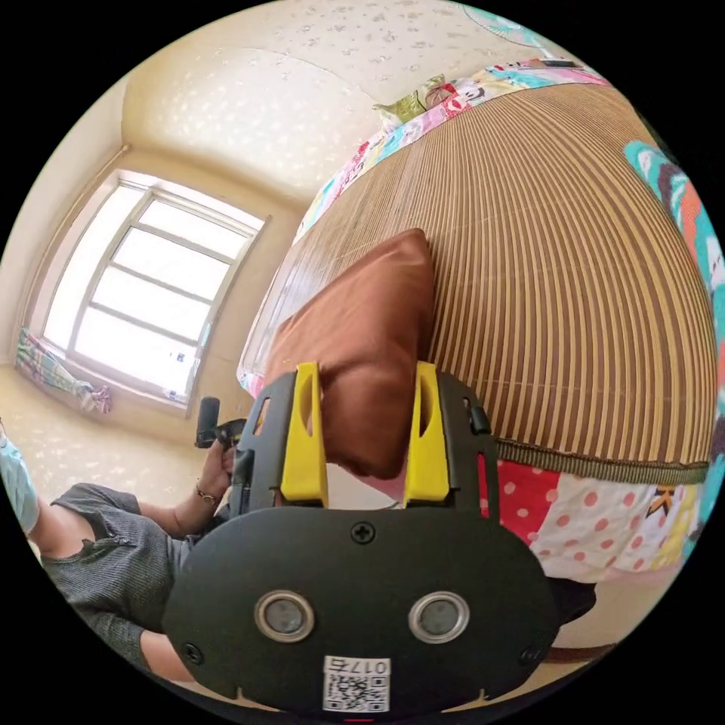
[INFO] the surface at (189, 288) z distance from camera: 1.43 metres
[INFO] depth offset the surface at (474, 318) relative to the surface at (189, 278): -1.27 metres
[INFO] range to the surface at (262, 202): 1.51 metres
